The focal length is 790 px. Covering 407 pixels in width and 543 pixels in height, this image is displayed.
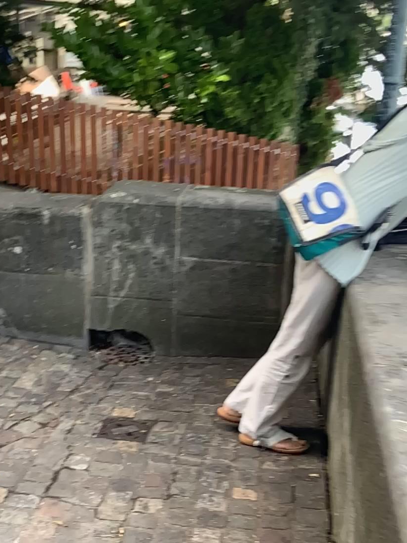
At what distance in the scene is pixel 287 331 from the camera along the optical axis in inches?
115

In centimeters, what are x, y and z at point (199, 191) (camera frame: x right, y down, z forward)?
(-2, -40, 400)

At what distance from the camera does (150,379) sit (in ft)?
12.3

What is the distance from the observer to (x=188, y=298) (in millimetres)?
4035

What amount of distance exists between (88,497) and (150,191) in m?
1.81

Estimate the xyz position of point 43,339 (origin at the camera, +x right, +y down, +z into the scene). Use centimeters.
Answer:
(-85, 36, 415)

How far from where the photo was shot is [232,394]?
10.6ft

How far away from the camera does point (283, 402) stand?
3114mm

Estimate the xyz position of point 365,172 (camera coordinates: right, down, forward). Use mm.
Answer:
(533, -324, 2675)

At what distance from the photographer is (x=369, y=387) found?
5.97 ft

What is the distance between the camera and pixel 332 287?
107 inches

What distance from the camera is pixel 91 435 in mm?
3120

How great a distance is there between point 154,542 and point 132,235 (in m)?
1.89

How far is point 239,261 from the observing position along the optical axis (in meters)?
3.96
